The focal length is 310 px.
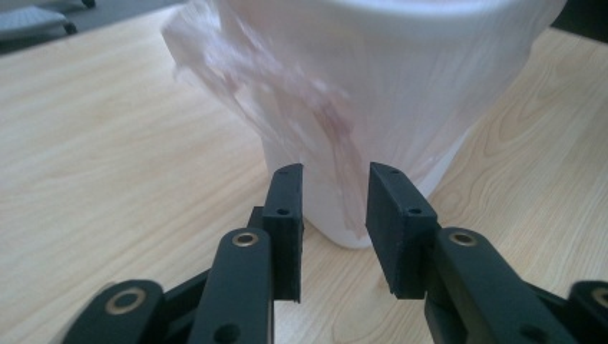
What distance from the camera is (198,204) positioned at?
0.230 metres

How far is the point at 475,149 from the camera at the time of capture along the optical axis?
27.0cm

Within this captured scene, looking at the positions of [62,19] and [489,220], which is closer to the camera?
[489,220]

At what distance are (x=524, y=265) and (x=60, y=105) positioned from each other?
41.6 cm

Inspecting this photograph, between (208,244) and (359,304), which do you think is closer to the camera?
(359,304)

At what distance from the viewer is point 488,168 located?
0.843 ft

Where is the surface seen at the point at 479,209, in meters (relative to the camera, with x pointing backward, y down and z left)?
(-0.230, 0.028, -0.130)

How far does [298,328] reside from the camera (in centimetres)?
17.6

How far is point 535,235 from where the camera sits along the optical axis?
21.6 cm

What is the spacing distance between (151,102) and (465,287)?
0.324 metres

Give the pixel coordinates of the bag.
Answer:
(337, 144)

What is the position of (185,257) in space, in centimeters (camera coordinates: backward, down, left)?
(-20.3, 5.6, 7.8)

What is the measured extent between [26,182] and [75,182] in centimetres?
3.8

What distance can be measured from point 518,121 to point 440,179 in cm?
12.3

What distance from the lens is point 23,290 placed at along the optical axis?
0.617 feet

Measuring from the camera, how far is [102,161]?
257mm

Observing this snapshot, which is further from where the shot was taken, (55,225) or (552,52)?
(552,52)

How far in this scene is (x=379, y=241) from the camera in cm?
9.3
